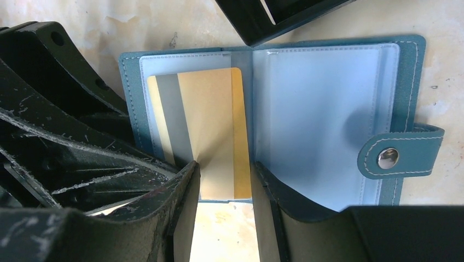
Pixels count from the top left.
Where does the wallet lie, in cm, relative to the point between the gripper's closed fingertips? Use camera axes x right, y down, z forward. (6.2, -1.5, -2.1)
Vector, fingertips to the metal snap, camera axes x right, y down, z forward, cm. (7.8, -0.9, -3.8)
